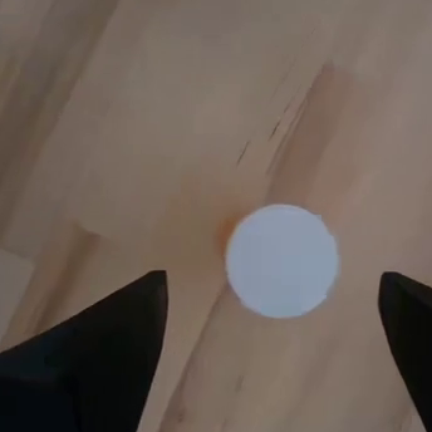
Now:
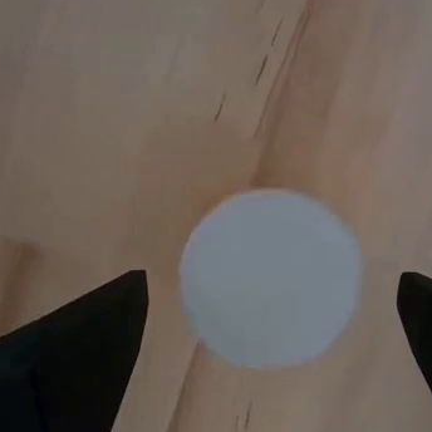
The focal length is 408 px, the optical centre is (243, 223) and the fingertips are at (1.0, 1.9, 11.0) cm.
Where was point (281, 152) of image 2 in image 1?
[285, 185]
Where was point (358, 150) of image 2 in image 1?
[340, 189]
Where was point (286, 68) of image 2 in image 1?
[293, 130]
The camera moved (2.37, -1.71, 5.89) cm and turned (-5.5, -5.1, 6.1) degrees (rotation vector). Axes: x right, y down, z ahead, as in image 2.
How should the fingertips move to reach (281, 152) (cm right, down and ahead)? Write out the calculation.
Match in image 1: (285, 185)
Lens distortion: small
With the camera's turn undone = (285, 185) rotated by (5.5, 5.1, -6.1) degrees = (316, 138)
Parallax in x = 316 − 281 = 35 px
Pixels from centre = 316 − 243 = 73 px
Depth = (focal length × move right − pixels from centre × move ahead) ÷ parallax = (408 × 2.37 − 73 × 5.89) ÷ 35 = (966.96 − 429.97) ÷ 35 = 536.99 ÷ 35 = 15.3 cm
Right of the camera = (x − centre x) × depth ÷ focal length = (281 − 243) × 15.3 ÷ 408 = 1.4 cm
Down from the camera = (y − centre y) × depth ÷ focal length = (152 − 223) × 15.3 ÷ 408 = -2.7 cm
From the fingertips = (right, down, depth) − fingertips = (1.4, -2.7, 15.3) − (1.0, 1.9, 11.0) = (0.4, -4.6, 4.3) cm
Is that point where the fingertips would close? no
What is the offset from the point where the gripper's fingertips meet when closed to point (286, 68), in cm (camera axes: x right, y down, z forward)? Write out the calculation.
Match in image 1: (293, 130)
Lens distortion: small
With the camera's turn undone = (293, 130) rotated by (5.5, 5.1, -6.1) degrees = (319, 79)
Parallax in x = 319 − 286 = 33 px
Pixels from centre = 319 − 243 = 76 px
Depth = (focal length × move right − pixels from centre × move ahead) ÷ parallax = (408 × 2.37 − 76 × 5.89) ÷ 33 = (966.96 − 447.64) ÷ 33 = 519.32 ÷ 33 = 15.7 cm
Right of the camera = (x − centre x) × depth ÷ focal length = (286 − 243) × 15.7 ÷ 408 = 1.7 cm
Down from the camera = (y − centre y) × depth ÷ focal length = (68 − 223) × 15.7 ÷ 408 = -6.0 cm
From the fingertips = (right, down, depth) − fingertips = (1.7, -6.0, 15.7) − (1.0, 1.9, 11.0) = (0.7, -7.9, 4.7) cm
Is that point where the fingertips would close? no
